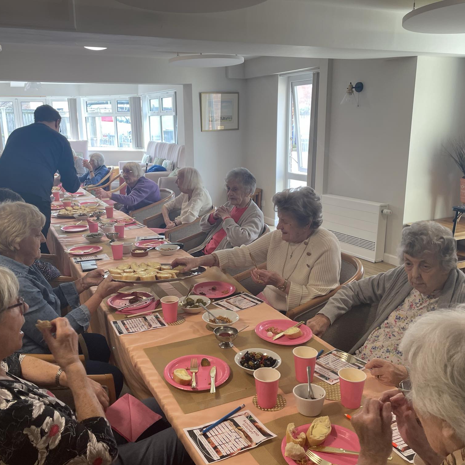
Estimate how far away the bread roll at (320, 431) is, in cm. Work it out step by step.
Opposite edges: (329, 417), (308, 444)
Real span ≈ 8.5 cm
Apparent span = √((329 - 308)² + (444 - 417)²) = 34 px
Focal length ≈ 440 px
Depth = focal length × real span / apparent span = 440 × 8.5 / 34 = 110.0 cm
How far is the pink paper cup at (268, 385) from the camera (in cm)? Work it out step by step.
Opposite edges: (266, 367), (266, 409)
Real span ≈ 11.9 cm
Apparent span = 409 - 367 = 42 px
Depth = focal length × real span / apparent span = 440 × 11.9 / 42 = 124.7 cm
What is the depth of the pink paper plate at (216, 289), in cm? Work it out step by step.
Opposite edges: (192, 288), (235, 291)
Real span ≈ 21.4 cm
Apparent span = √((235 - 192)² + (291 - 288)²) = 43 px
Depth = focal length × real span / apparent span = 440 × 21.4 / 43 = 219.0 cm
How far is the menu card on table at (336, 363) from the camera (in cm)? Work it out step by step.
Opposite edges: (314, 376), (353, 356)
Real span ≈ 14.7 cm
Apparent span = √((353 - 314)² + (376 - 356)²) = 44 px
Depth = focal length × real span / apparent span = 440 × 14.7 / 44 = 147.0 cm
